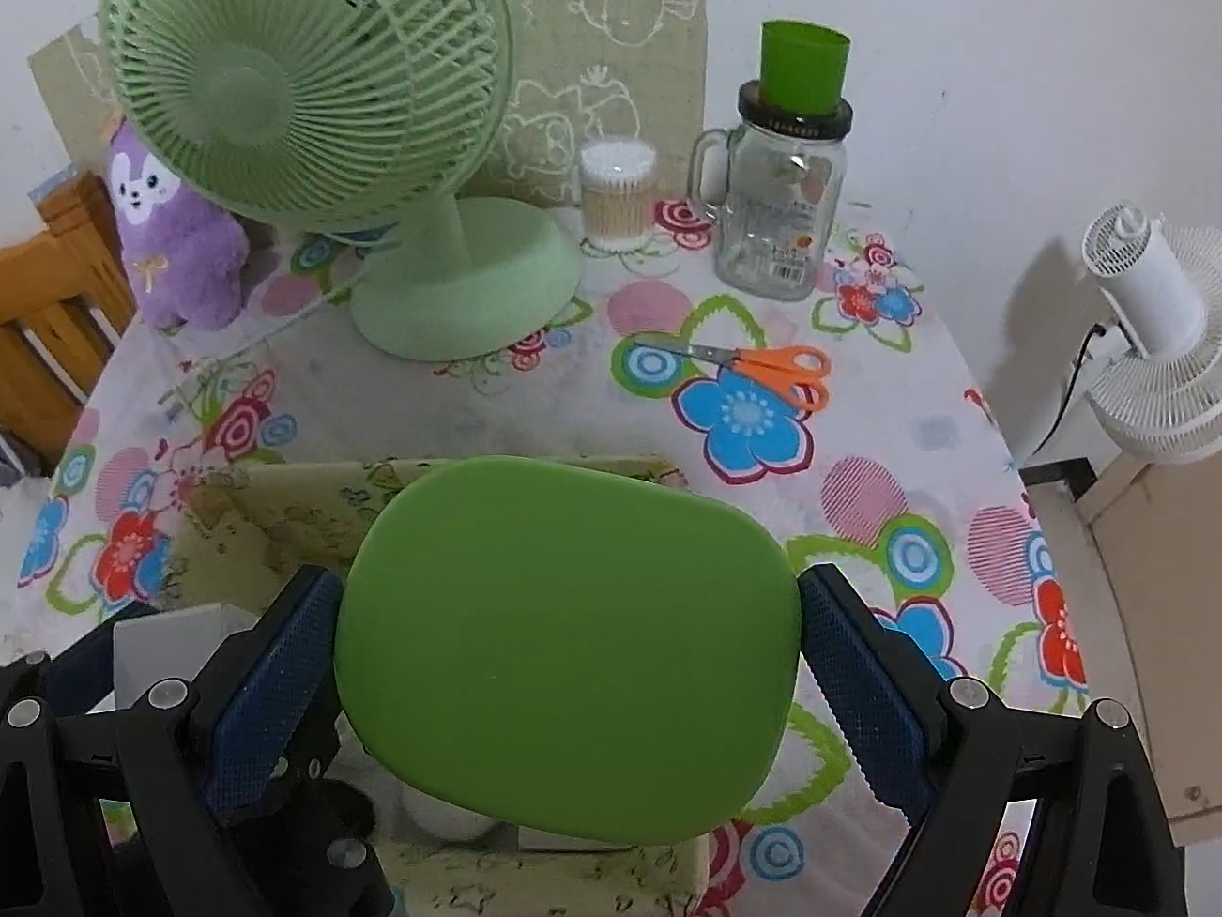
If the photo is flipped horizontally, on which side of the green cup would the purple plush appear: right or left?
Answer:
Right.
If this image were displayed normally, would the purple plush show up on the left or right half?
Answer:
Left.
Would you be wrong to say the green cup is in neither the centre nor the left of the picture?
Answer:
No.
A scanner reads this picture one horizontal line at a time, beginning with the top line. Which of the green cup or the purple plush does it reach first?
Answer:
The green cup.
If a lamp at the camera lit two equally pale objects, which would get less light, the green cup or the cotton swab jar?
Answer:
The cotton swab jar.
